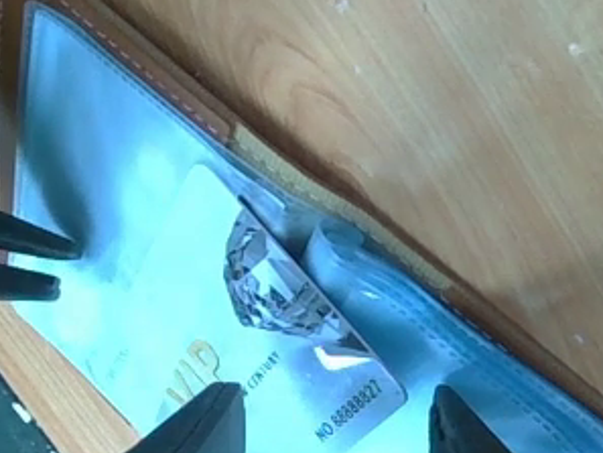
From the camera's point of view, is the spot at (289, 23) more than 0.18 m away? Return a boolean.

False

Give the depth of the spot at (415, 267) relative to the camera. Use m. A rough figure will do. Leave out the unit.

0.14

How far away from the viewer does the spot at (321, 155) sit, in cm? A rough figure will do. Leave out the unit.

15

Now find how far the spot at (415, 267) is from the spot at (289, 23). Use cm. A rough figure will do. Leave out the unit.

4

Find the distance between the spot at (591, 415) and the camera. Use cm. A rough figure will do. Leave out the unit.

13

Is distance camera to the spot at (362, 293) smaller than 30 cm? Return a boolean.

True

